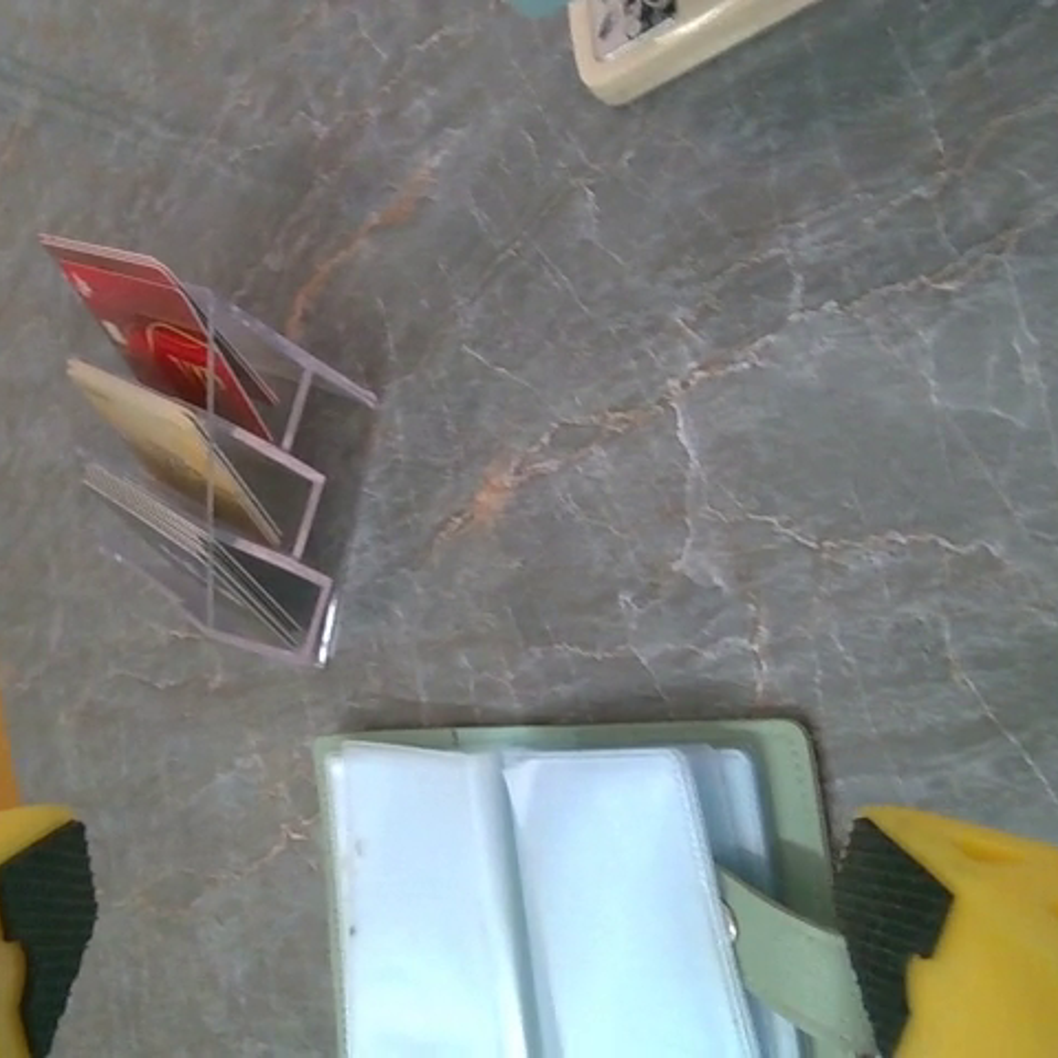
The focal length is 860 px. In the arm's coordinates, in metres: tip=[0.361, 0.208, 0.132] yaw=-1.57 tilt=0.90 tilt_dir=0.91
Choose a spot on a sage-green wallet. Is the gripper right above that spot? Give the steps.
Sage-green wallet: pixel (792, 957)
Going straight down, the gripper lands at: (856, 714)
Gap right in the picture ≈ -0.008 m
Gap up in the picture ≈ -0.047 m
Picture right, in the arm's axes = (cos(yaw), sin(yaw)) = (cos(-1.57), sin(-1.57)) = (0.001, -1.000)
Picture up, in the arm's axes = (-sin(yaw), cos(yaw)) = (1.000, 0.001)
Move = gap right × picture right + gap up × picture up = -0.008 × (0.001, -1.000) + (-0.047) × (1.000, 0.001) = (-0.047, 0.008) m
Goal = tip + move = (0.361, 0.208) + (-0.047, 0.008) = (0.314, 0.216) m
Distance to move = √((-0.047)² + 0.008²) = 0.048 m
Lined up (within 0.02 m)? 0.048 ≥ 0.02, so no
